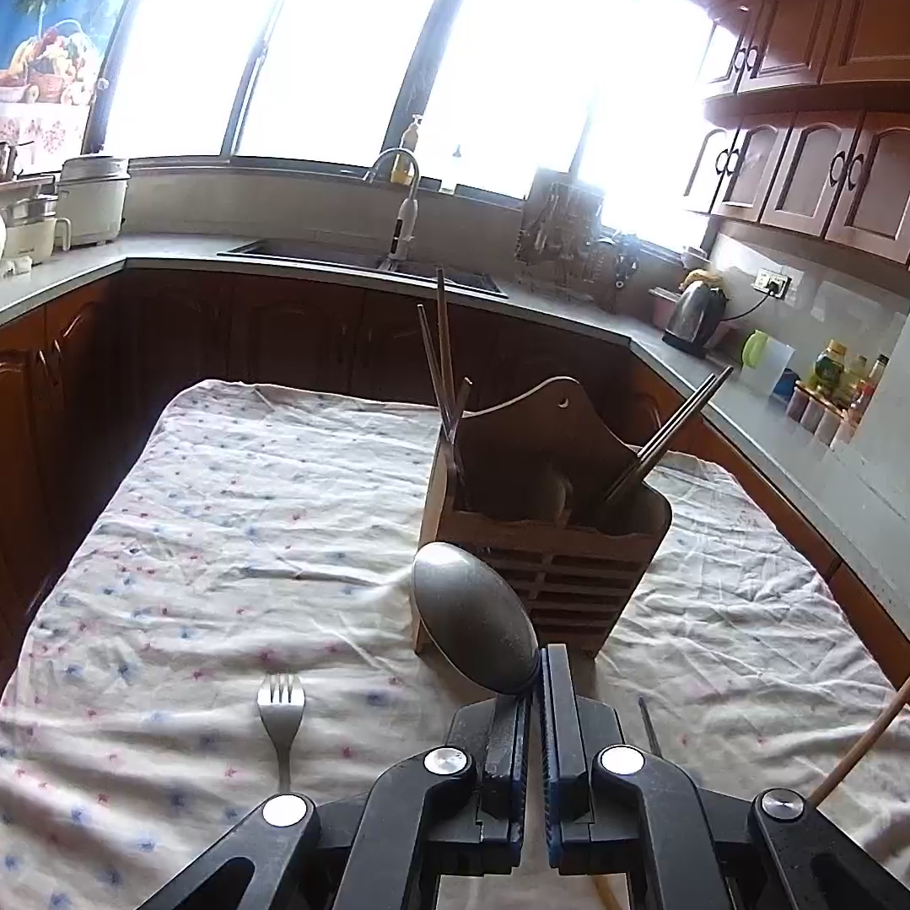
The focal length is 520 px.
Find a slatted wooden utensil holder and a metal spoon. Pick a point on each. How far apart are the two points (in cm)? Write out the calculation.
Slatted wooden utensil holder: at (541, 456), depth ≈ 34.5 cm
Metal spoon: at (471, 612), depth ≈ 10.3 cm
Gap in the image plane ≈ 6.8 cm
Depth gap = 34.5 - 10.3 = 24.2 cm
Distance = sqrt(gap in the image plane^2 + depth gap^2) = sqrt(6.8^2 + 24.2^2) = 25.1 cm
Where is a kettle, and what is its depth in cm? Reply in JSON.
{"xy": [696, 319], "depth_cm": 140.6}
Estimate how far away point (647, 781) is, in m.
0.071
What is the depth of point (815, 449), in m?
0.998
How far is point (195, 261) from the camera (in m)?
0.986
